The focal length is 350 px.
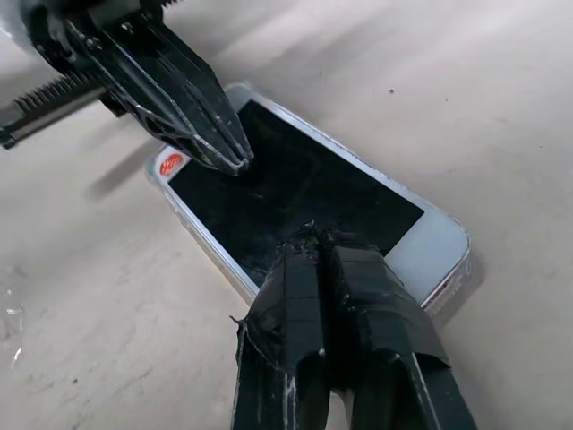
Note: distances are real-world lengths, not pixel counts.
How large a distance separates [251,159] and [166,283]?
0.05 m

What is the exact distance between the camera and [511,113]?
12.0 centimetres

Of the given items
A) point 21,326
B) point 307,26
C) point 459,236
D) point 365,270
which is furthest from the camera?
point 307,26

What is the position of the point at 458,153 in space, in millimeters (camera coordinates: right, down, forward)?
(58, -20, 116)

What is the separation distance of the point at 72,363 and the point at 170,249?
49 millimetres

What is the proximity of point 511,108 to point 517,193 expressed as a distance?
3.4 cm

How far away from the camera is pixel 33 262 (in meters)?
0.14

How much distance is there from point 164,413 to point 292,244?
64mm

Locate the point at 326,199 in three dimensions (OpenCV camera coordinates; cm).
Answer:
(1.4, -0.5, 11.5)

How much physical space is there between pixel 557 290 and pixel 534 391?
0.03m

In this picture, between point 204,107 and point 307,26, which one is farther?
point 307,26

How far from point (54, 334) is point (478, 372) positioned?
0.442 feet

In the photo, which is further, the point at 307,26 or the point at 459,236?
the point at 307,26

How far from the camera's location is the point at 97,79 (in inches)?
5.09

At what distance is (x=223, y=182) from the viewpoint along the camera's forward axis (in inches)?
5.05

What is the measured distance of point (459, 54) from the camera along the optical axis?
140 millimetres

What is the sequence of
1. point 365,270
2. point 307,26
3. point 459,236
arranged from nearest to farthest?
point 365,270, point 459,236, point 307,26

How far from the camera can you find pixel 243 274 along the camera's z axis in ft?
0.36

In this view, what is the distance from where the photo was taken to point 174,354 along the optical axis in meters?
0.11

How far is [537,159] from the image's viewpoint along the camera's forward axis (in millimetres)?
110

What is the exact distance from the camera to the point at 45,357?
0.12m

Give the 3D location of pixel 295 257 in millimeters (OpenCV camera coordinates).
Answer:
(3, 9, 77)
